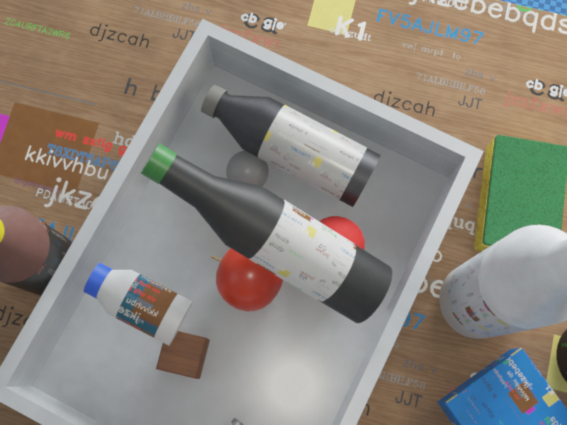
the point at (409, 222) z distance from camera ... 29.5 inches
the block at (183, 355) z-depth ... 26.8 inches
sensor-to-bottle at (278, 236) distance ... 24.0 inches
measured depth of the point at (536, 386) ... 26.8 inches
